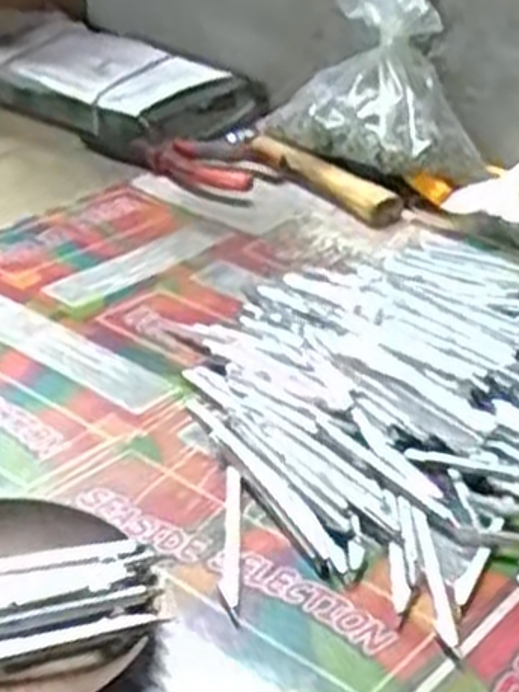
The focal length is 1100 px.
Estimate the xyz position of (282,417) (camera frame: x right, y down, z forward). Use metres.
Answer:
(0.011, 0.033, 0.499)

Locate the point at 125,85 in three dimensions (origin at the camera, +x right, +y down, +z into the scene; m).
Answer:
(-0.089, -0.175, 0.792)

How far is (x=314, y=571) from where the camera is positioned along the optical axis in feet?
1.384

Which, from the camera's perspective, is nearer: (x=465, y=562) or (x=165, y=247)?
(x=465, y=562)

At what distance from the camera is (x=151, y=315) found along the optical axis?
599mm

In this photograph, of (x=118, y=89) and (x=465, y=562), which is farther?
(x=118, y=89)

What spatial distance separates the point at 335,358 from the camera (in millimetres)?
520

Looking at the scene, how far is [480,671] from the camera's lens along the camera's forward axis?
14.90 inches

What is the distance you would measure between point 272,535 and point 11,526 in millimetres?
101

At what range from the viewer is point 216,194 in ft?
2.348

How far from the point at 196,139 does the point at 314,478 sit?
370 mm

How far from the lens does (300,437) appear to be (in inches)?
19.26

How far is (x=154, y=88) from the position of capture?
0.793 metres

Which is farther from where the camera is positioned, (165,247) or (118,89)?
(118,89)

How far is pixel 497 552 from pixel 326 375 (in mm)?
124

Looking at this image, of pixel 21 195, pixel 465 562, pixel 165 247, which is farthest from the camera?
pixel 21 195

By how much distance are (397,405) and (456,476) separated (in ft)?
0.146

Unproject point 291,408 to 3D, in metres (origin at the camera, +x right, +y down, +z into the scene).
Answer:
(0.015, 0.029, 0.503)

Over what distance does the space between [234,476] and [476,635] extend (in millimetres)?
130

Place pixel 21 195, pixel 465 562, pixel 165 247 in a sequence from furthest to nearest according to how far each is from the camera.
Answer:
pixel 21 195, pixel 165 247, pixel 465 562

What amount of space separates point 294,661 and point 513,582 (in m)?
0.095

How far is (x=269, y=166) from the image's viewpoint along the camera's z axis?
734 mm

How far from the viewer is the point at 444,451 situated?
1.553ft
